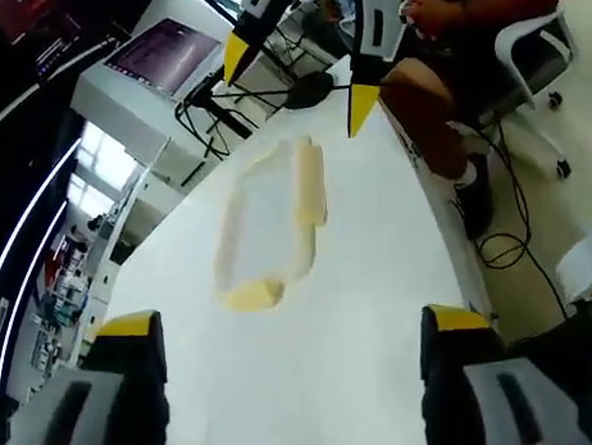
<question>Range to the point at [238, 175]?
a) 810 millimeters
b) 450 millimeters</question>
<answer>b</answer>
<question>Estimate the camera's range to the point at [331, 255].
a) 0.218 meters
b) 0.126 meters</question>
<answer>a</answer>
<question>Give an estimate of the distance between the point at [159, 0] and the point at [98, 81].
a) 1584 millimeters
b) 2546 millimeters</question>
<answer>a</answer>
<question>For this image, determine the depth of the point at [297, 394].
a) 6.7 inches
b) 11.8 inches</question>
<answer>a</answer>
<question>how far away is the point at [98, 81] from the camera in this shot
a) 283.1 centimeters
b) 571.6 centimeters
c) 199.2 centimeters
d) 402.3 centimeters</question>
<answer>a</answer>
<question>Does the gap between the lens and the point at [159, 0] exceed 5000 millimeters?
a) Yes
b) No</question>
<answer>b</answer>
